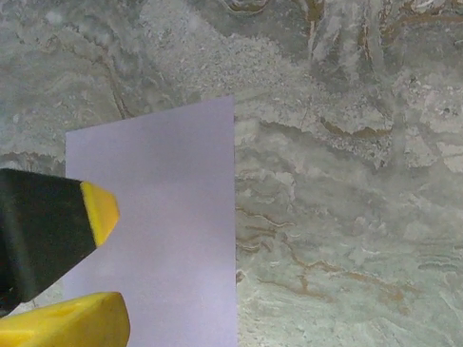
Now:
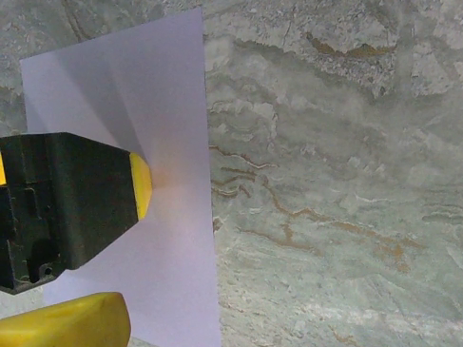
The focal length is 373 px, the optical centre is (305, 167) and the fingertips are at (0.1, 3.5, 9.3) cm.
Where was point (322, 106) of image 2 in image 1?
[333, 175]
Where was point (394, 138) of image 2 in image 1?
[392, 201]
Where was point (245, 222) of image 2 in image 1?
[266, 274]
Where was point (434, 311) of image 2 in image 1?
out of view
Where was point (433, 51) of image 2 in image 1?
[420, 134]
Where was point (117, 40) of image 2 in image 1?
[158, 118]
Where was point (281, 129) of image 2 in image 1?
[299, 194]
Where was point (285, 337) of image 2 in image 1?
out of view
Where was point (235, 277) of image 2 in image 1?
[255, 325]
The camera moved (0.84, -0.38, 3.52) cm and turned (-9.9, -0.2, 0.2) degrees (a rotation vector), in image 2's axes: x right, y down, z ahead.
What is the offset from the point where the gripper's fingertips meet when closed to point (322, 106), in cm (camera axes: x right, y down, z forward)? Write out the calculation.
In image 1: (333, 175)
Lens distortion: small
Without the rotation = (333, 175) rotated by (9.9, 0.2, -0.2) degrees = (335, 110)
Disparity in x = 335 - 322 = 13 px
Pixels from centre = 335 - 305 = 30 px
Depth = (focal length × move right - pixels from centre × move ahead) / disparity = (373 × 0.84 - 30 × 3.52) / 13 = (313.32 - 105.6) / 13 = 207.72 / 13 = 16.0 cm
Right of the camera = (x - centre x) × depth / focal length = (322 - 305) × 16.0 / 373 = 0.7 cm
Down from the camera = (y - centre y) × depth / focal length = (106 - 167) × 16.0 / 373 = -2.6 cm
Offset = (right, down, depth) - fingertips = (0.7, -2.6, 16.0) - (0.1, 3.5, 9.3) = (0.6, -6.1, 6.7) cm
Between the fingers? no
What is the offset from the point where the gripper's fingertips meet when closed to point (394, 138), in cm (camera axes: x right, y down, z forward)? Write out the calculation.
In image 1: (392, 201)
Lens distortion: small
Without the rotation = (392, 201) rotated by (9.9, 0.2, -0.2) degrees = (393, 136)
Disparity in y = 136 - 138 = -2 px, too small to triangulate
Depth ≈ 14.5 cm
Right of the camera = (x - centre x) × depth / focal length = (394 - 305) × 14.5 / 373 = 3.5 cm
Down from the camera = (y - centre y) × depth / focal length = (138 - 167) × 14.5 / 373 = -1.1 cm
Offset = (right, down, depth) - fingertips = (3.5, -1.1, 14.5) - (0.1, 3.5, 9.3) = (3.4, -4.6, 5.2) cm
Between the fingers? no
